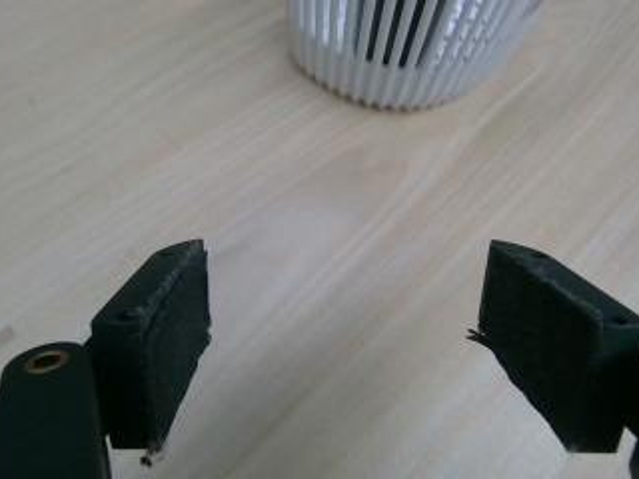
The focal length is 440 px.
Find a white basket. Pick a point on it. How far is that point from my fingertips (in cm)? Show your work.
Where the fingertips would meet: pixel (344, 268), depth: about 11.4 cm
White basket: pixel (400, 54), depth: about 19.5 cm
Forward = object depth - fingertip depth = 19.5 - 11.4 = 8.1 cm
Right of the fingertips: about 3.2 cm
Down from the fingertips: about -9.1 cm
Straight-line distance = sqrt(forward^2 + right^2 + down^2) = sqrt(8.1^2 + 3.2^2 + (-9.1)^2) = 12.6 cm
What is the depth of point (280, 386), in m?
0.170
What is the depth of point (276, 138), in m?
0.223
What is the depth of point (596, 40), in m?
0.270
